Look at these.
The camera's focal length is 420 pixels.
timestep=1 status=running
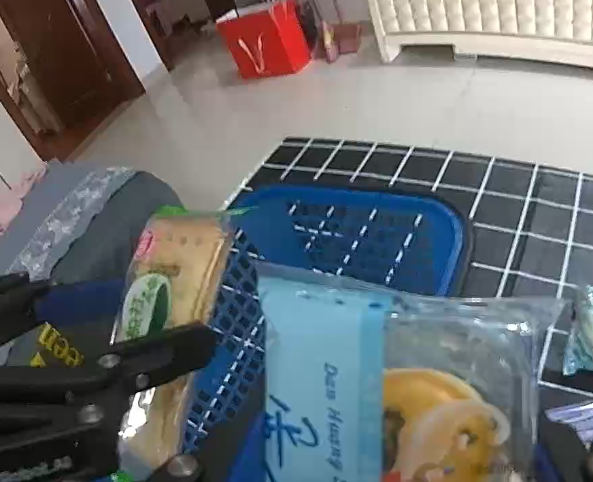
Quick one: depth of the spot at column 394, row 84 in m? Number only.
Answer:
1.496
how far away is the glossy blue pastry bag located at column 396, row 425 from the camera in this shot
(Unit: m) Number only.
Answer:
0.084
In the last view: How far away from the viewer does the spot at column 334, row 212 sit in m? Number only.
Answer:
0.297
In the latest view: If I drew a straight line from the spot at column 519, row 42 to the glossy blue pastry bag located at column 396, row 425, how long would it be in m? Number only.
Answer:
1.576
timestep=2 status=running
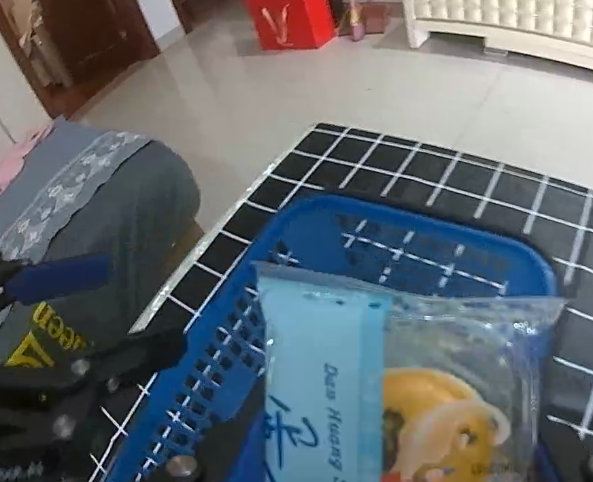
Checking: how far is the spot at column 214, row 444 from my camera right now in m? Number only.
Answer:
0.084
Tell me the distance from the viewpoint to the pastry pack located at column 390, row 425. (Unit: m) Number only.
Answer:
0.084
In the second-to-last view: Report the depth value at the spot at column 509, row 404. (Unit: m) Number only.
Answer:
0.078
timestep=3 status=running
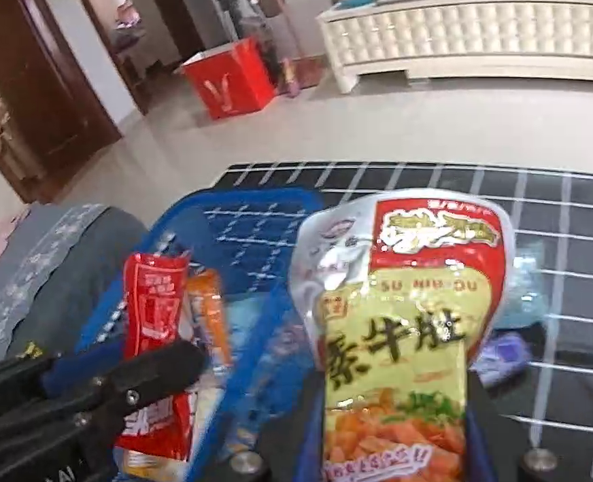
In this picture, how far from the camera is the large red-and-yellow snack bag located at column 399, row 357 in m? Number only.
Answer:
0.103
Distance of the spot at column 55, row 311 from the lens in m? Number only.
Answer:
0.694
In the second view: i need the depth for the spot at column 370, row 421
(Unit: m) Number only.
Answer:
0.086
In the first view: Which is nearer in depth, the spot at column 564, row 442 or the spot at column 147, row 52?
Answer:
spot at column 564, row 442
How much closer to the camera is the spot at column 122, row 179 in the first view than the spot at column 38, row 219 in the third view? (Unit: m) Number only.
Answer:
0.263
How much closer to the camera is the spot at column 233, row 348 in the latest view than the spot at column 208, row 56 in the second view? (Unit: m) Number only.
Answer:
1.877
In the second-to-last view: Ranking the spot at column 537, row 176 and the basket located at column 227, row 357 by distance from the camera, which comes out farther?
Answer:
spot at column 537, row 176
